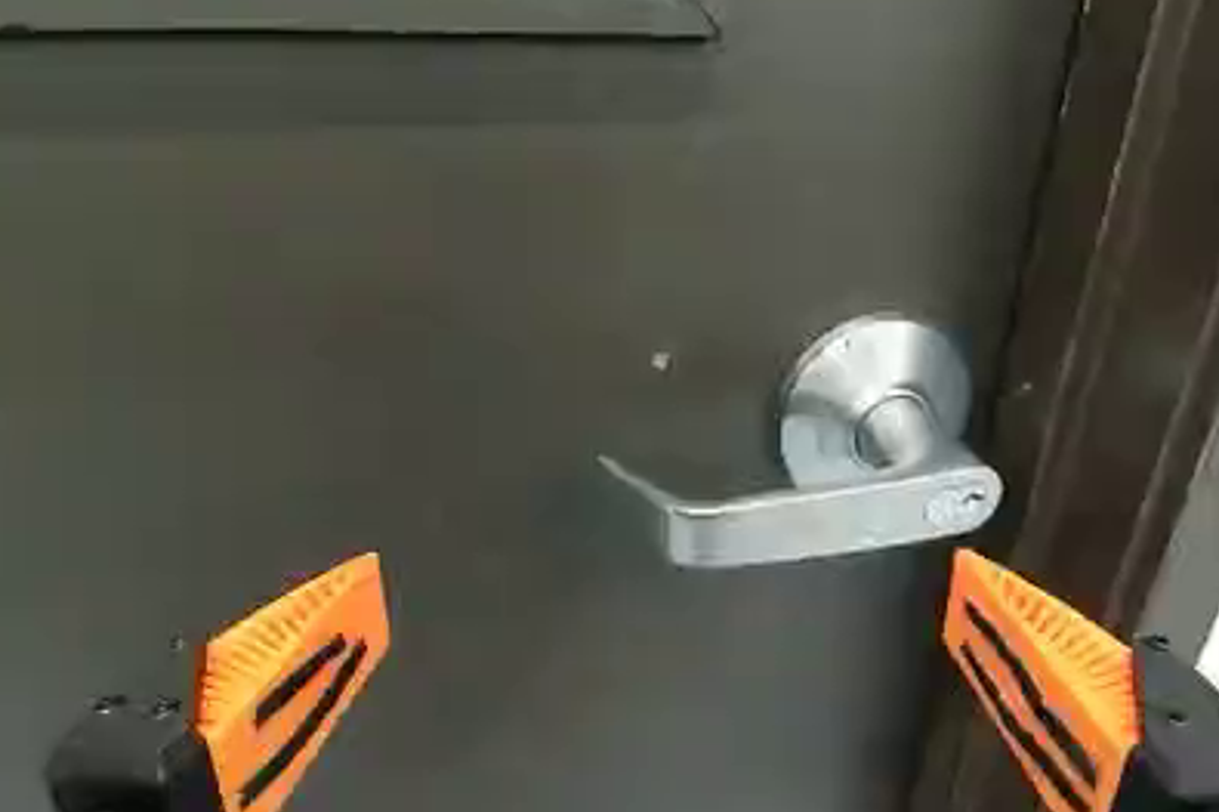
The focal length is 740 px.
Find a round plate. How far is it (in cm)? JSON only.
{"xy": [868, 359], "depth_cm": 30.0}
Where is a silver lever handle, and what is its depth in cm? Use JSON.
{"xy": [896, 498], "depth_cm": 25.1}
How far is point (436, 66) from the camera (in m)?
0.24
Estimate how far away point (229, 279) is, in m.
0.25
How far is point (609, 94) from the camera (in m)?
0.25
